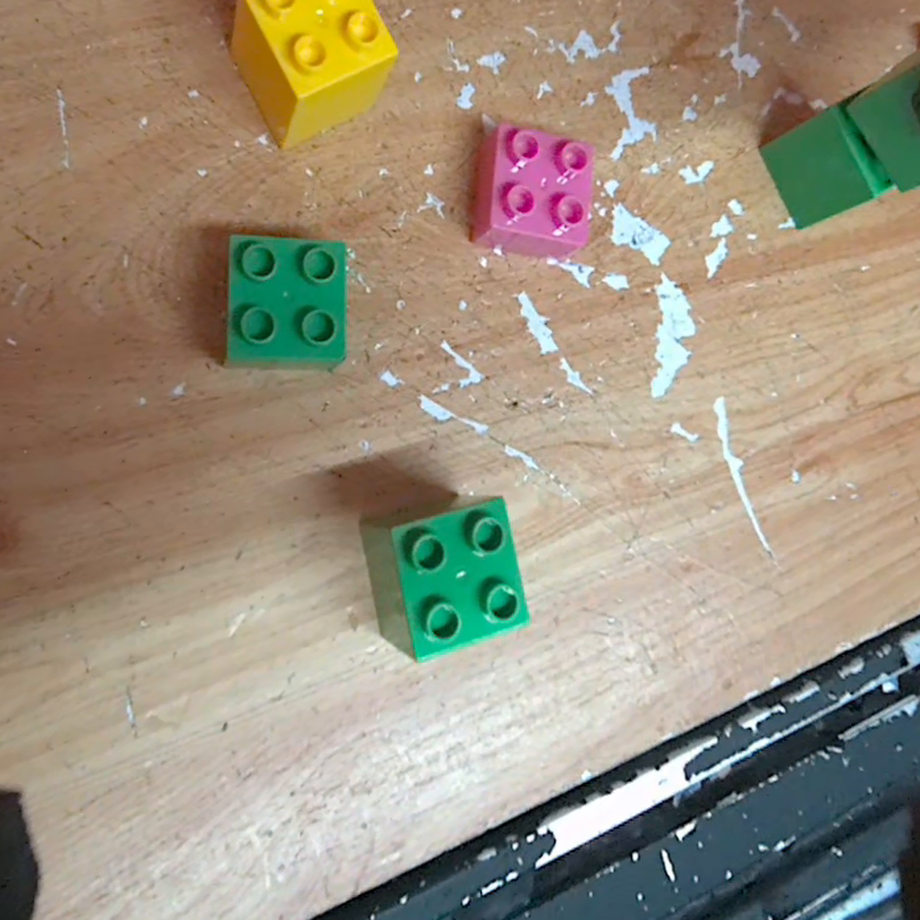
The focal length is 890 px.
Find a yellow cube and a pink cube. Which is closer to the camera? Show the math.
Yellow cube: at (317, 53), depth ≈ 23.0 cm
Pink cube: at (537, 174), depth ≈ 26.7 cm
Compare the depths: 23.0 < 26.7
Answer: yellow cube
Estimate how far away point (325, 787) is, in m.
0.239
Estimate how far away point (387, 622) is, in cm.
23.7
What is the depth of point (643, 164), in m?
0.301
